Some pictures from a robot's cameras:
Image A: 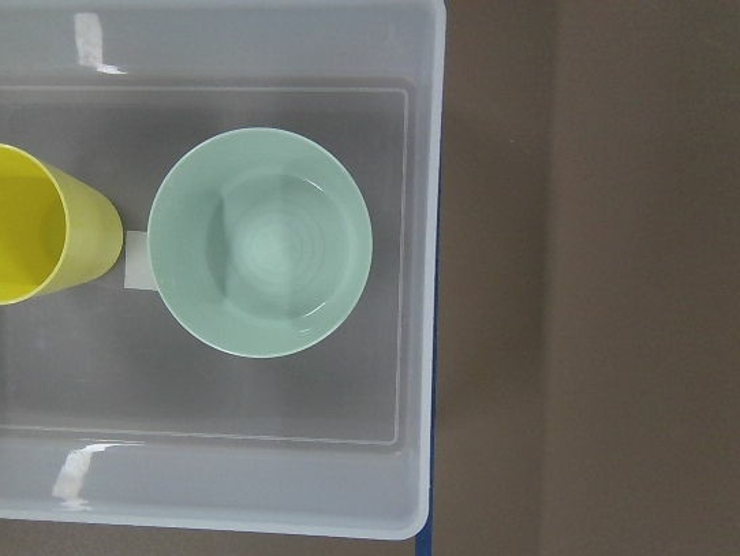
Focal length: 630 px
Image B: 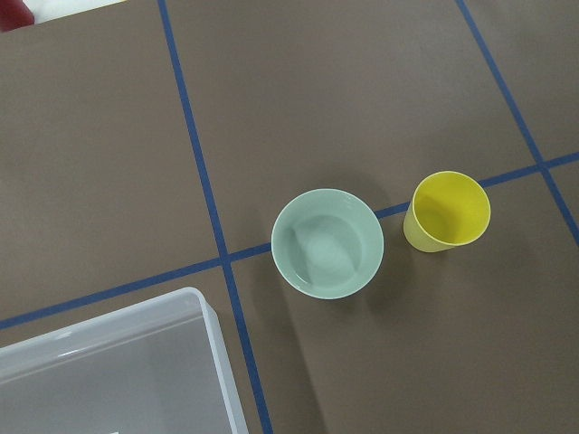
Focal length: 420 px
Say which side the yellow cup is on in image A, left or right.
Left.
